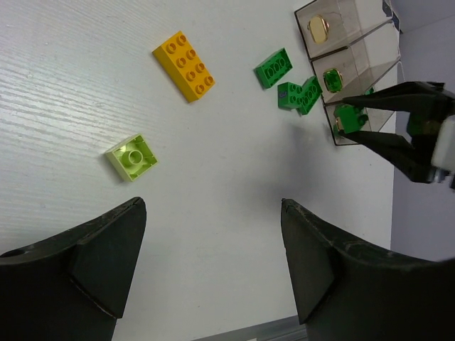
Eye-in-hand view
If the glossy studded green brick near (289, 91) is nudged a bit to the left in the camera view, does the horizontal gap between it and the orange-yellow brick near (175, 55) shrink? yes
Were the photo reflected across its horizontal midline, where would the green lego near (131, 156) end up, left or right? left
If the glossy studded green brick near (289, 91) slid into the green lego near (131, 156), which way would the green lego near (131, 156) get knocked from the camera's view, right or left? left
